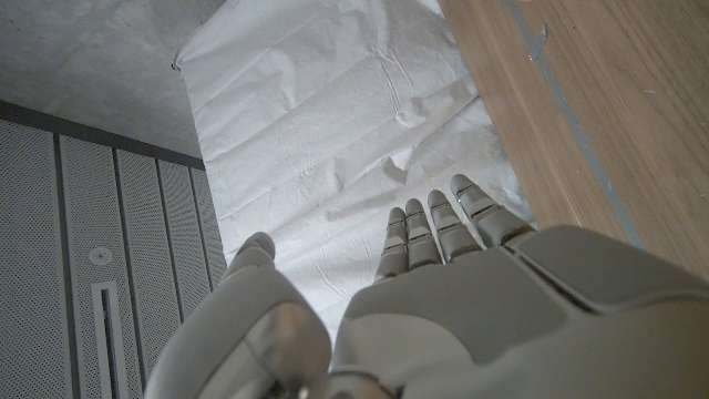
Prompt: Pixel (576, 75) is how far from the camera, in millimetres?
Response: Roughly 267 millimetres from the viewpoint.

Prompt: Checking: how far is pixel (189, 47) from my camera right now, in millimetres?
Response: 938 millimetres.

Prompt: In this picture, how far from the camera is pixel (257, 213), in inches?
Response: The camera is 30.8 inches from pixel (257, 213).

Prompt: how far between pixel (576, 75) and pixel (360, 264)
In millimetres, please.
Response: Somewhere around 525 millimetres.

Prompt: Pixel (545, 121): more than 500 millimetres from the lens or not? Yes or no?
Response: no

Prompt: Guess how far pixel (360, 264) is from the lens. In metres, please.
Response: I'd say 0.659 metres.

